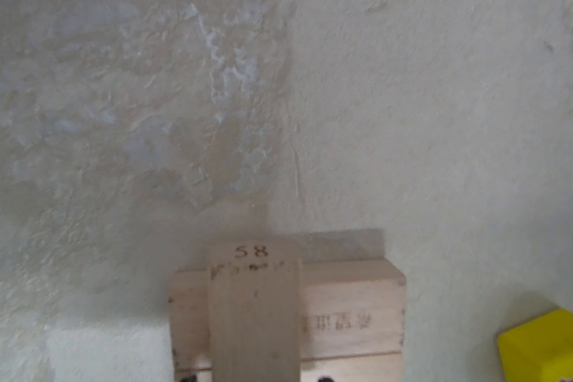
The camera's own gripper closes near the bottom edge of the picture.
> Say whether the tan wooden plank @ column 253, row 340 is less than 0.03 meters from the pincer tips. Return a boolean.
true
